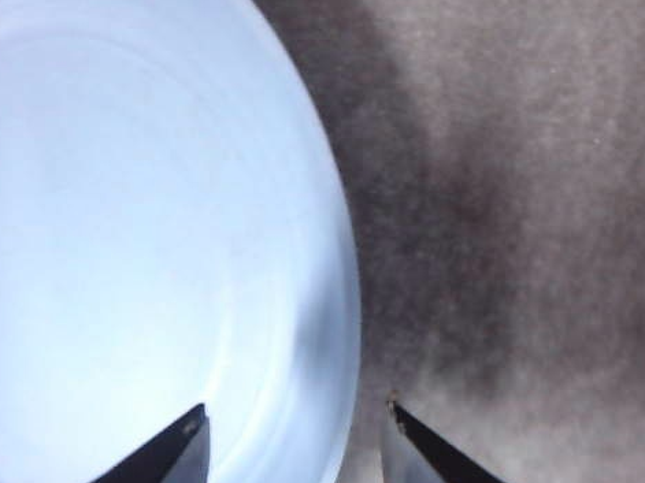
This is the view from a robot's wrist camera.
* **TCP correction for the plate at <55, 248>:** 7 cm to the left, then 3 cm up.
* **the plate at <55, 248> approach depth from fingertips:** 6 cm.
